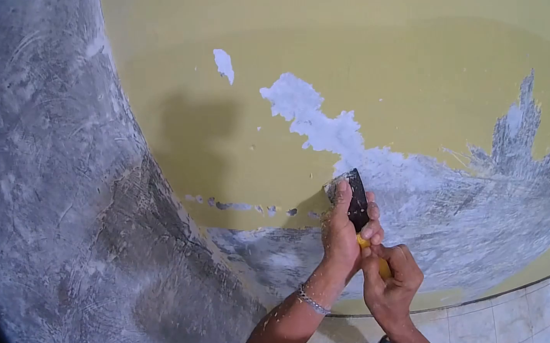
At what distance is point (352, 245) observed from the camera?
29.8 centimetres

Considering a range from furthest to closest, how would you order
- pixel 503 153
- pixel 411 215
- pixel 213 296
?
pixel 213 296 > pixel 411 215 > pixel 503 153

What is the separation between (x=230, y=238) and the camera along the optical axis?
0.586 m

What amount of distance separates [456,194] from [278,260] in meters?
0.482

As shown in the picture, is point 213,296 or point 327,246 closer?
point 327,246

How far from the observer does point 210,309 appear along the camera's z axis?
621 mm

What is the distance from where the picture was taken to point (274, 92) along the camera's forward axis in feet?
0.875

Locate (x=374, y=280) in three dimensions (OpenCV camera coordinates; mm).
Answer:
(122, 145, 266)

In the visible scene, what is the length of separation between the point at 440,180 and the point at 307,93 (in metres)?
0.255

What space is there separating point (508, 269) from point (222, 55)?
1305 mm

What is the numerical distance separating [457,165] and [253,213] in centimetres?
37.7

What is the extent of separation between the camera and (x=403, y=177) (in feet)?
1.059

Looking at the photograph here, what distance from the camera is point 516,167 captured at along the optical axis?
25.2 centimetres

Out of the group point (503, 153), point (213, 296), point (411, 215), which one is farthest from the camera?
point (213, 296)

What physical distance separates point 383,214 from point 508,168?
0.254 m

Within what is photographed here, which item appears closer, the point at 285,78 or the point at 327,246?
the point at 285,78

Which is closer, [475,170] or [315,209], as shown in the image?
[475,170]

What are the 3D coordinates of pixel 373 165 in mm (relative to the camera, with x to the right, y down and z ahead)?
(140, -7, 318)

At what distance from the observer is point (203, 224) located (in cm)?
56.0

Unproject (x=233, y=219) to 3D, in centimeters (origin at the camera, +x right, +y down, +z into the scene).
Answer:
(-9.2, 10.4, 50.9)

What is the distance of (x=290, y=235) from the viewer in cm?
51.2

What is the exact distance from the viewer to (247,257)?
0.666 m

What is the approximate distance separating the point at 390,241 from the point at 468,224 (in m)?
0.188
